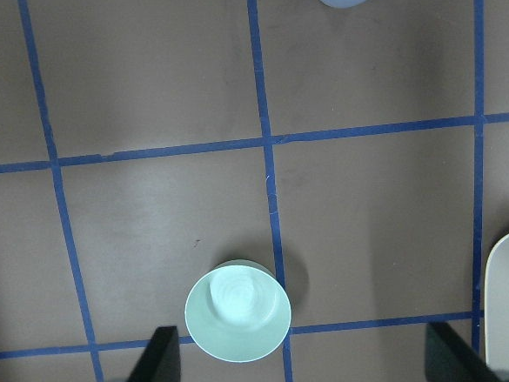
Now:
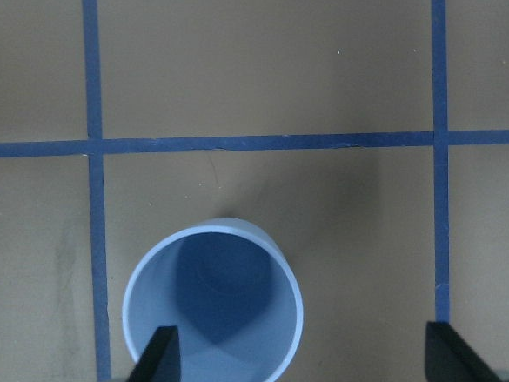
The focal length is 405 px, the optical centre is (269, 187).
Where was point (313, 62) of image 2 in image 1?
out of view
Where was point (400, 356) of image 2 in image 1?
[450, 40]
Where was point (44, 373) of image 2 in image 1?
[220, 70]
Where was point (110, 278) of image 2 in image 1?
[259, 0]
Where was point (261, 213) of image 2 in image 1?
out of view
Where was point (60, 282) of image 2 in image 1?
[226, 5]
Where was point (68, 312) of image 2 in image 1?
[233, 26]
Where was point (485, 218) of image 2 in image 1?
out of view
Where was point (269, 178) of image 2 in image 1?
out of view
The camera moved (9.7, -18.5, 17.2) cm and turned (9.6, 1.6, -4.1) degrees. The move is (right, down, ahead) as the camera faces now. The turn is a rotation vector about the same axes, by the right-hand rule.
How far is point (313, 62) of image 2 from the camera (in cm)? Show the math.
Same point in image 1: out of view, so can't triangulate
Depth by eye ≈ 27.0 cm
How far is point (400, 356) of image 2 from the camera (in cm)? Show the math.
Same point in image 1: (450, 40)
Lens distortion: small
Corrected for the turn = (450, 40) rotated by (-9.6, -1.6, 4.1) degrees = (437, 126)
Shift in y = 126 - 356 = -230 px
Pixels from centre = 126 - 187 = -61 px
Depth = (focal length × move down - pixels from centre × move ahead) / shift = (405 × (-18.5) - (-61) × 17.2) / (-230) = (-7492.5 - (-1049.2)) / (-230) = -6443.3 / (-230) = 28.0 cm
